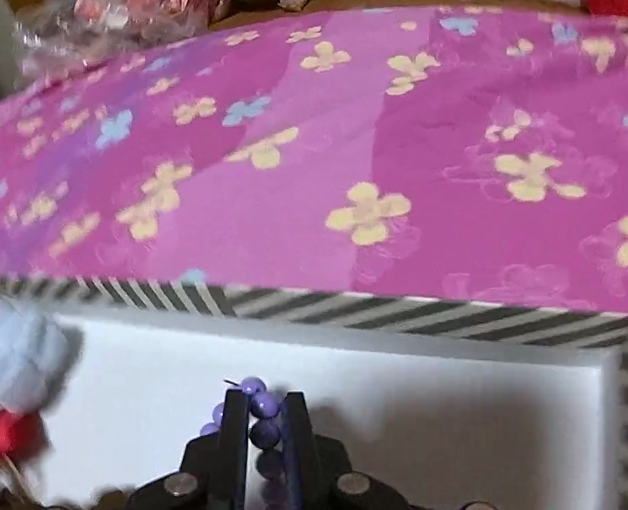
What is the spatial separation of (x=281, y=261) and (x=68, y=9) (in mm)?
805

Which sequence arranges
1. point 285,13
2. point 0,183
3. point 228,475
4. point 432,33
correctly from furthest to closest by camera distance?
point 285,13
point 0,183
point 432,33
point 228,475

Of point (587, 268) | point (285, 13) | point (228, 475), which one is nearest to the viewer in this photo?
point (228, 475)

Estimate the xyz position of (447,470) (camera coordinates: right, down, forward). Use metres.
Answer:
(0.047, 0.069, 0.119)

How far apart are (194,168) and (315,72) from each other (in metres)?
0.133

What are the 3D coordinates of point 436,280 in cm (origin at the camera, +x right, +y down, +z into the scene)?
(5.3, 1.0, 17.3)

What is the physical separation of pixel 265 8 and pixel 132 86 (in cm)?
31.2

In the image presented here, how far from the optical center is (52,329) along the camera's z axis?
6.69 inches

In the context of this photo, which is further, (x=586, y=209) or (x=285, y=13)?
(x=285, y=13)

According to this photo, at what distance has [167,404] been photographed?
0.156 m

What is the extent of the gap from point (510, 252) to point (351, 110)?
13.1cm

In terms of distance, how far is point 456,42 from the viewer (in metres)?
0.301

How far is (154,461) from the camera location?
0.140 meters

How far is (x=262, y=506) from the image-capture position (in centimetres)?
12.3

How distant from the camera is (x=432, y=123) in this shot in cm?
22.9

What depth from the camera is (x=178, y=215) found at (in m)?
0.225

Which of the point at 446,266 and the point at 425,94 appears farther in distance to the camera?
the point at 425,94

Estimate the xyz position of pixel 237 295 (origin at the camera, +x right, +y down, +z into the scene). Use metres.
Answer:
(-0.027, 0.014, 0.144)

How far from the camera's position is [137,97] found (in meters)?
0.393

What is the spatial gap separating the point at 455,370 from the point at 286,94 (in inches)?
9.65

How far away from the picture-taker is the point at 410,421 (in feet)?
0.435

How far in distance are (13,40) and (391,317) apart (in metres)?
0.783

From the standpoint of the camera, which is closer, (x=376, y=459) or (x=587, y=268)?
(x=376, y=459)
